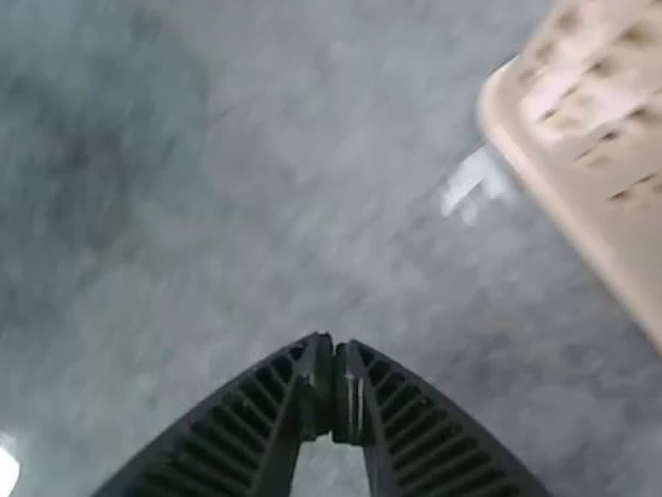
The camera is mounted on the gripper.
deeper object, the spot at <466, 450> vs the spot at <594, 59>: The spot at <594, 59>
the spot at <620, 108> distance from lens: 6.5 in
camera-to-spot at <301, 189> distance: 8.5 in
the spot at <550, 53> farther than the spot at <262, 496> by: 3.3 in
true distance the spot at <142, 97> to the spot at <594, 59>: 5.5 in
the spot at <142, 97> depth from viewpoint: 8.6 in
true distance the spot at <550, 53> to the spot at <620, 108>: 1.0 in
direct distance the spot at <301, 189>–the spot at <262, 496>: 5.3 in
